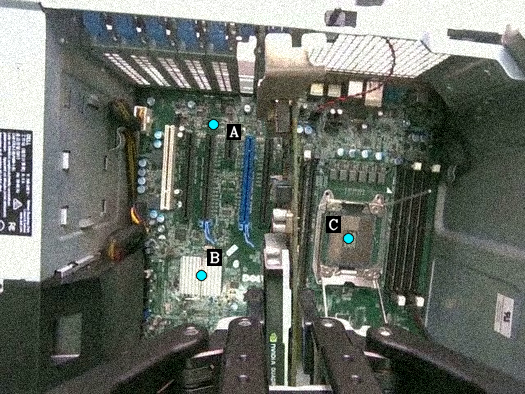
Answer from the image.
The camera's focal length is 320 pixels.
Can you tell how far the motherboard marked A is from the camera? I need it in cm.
approx. 34.1 cm

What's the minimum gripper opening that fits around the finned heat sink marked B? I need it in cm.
approx. 4.5 cm

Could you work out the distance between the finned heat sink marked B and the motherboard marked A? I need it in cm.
approx. 16.1 cm

